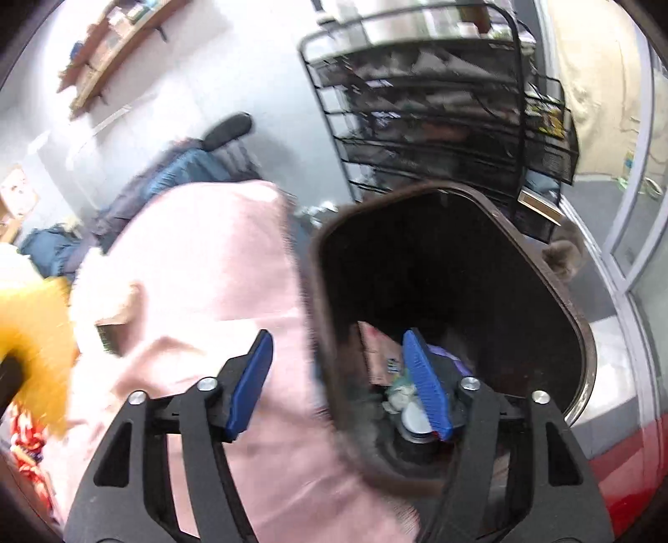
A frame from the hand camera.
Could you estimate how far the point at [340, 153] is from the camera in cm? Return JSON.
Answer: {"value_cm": 65.5}
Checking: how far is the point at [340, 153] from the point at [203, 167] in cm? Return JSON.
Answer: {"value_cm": 76.6}
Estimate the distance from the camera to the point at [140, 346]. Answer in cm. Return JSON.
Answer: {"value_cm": 13.8}
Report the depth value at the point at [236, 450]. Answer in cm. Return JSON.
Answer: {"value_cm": 10.5}
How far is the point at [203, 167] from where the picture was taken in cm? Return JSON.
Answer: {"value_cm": 103.1}
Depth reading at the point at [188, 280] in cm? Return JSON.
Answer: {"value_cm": 20.6}
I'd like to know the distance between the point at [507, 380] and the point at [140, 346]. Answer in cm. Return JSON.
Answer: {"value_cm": 39.8}
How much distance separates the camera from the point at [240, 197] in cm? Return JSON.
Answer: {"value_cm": 32.9}
